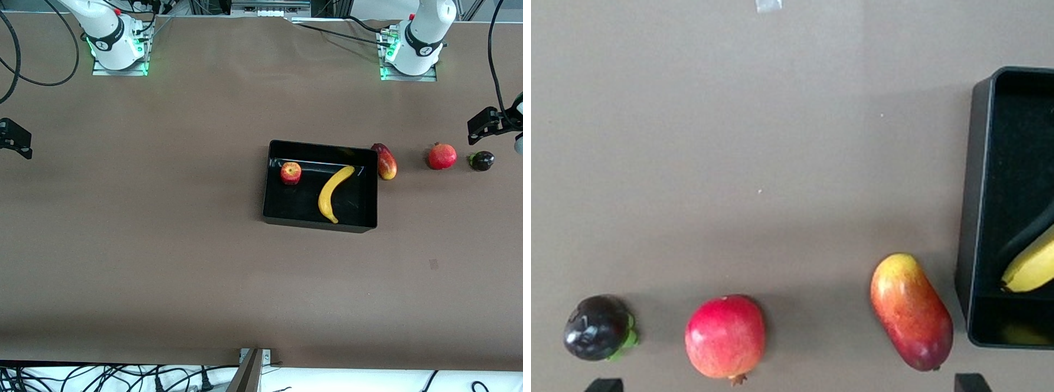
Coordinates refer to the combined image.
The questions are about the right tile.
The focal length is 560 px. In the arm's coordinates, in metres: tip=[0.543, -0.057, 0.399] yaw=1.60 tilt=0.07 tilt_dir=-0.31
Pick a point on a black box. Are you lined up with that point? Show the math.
Black box: pixel (978, 199)
Where the gripper would land: (827, 176)
Offset right in the picture ≈ 0.132 m
Offset up in the picture ≈ -0.009 m
Picture right, in the arm's axes = (cos(yaw), sin(yaw)) = (cos(1.60), sin(1.60)) = (-0.029, 1.000)
Picture up, in the arm's axes = (-sin(yaw), cos(yaw)) = (-1.000, -0.029)
Move = offset right × picture right + offset up × picture up = 0.132 × (-0.029, 1.000) + (-0.009) × (-1.000, -0.029) = (0.005, 0.132) m
Goal = tip + move = (0.543, -0.057) + (0.005, 0.132) = (0.548, 0.075) m
Distance to move = √(0.005² + 0.132²) = 0.132 m
Lined up (within 0.02 m)? 0.132 ≥ 0.02, so no
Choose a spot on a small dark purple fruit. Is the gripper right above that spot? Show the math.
Small dark purple fruit: pixel (599, 329)
Where the gripper would land: (827, 176)
Offset right in the picture ≈ -0.222 m
Offset up in the picture ≈ -0.138 m
Picture right, in the arm's axes = (cos(yaw), sin(yaw)) = (cos(1.60), sin(1.60)) = (-0.029, 1.000)
Picture up, in the arm's axes = (-sin(yaw), cos(yaw)) = (-1.000, -0.029)
Move = offset right × picture right + offset up × picture up = -0.222 × (-0.029, 1.000) + (-0.138) × (-1.000, -0.029) = (0.144, -0.218) m
Goal = tip + move = (0.543, -0.057) + (0.144, -0.218) = (0.687, -0.275) m
Distance to move = √(0.144² + (-0.218)²) = 0.261 m
Lined up (within 0.02 m)? 0.261 ≥ 0.02, so no
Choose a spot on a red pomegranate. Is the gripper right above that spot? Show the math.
Red pomegranate: pixel (726, 337)
Where the gripper would land: (827, 176)
Offset right in the picture ≈ -0.096 m
Offset up in the picture ≈ -0.141 m
Picture right, in the arm's axes = (cos(yaw), sin(yaw)) = (cos(1.60), sin(1.60)) = (-0.029, 1.000)
Picture up, in the arm's axes = (-sin(yaw), cos(yaw)) = (-1.000, -0.029)
Move = offset right × picture right + offset up × picture up = -0.096 × (-0.029, 1.000) + (-0.141) × (-1.000, -0.029) = (0.144, -0.092) m
Goal = tip + move = (0.543, -0.057) + (0.144, -0.092) = (0.687, -0.149) m
Distance to move = √(0.144² + (-0.092)²) = 0.171 m
Lined up (within 0.02 m)? 0.171 ≥ 0.02, so no
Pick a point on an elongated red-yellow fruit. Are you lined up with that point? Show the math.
Elongated red-yellow fruit: pixel (912, 312)
Where the gripper would land: (827, 176)
Offset right in the picture ≈ 0.079 m
Offset up in the picture ≈ -0.123 m
Picture right, in the arm's axes = (cos(yaw), sin(yaw)) = (cos(1.60), sin(1.60)) = (-0.029, 1.000)
Picture up, in the arm's axes = (-sin(yaw), cos(yaw)) = (-1.000, -0.029)
Move = offset right × picture right + offset up × picture up = 0.079 × (-0.029, 1.000) + (-0.123) × (-1.000, -0.029) = (0.121, 0.083) m
Goal = tip + move = (0.543, -0.057) + (0.121, 0.083) = (0.664, 0.026) m
Distance to move = √(0.121² + 0.083²) = 0.147 m
Lined up (within 0.02 m)? 0.147 ≥ 0.02, so no
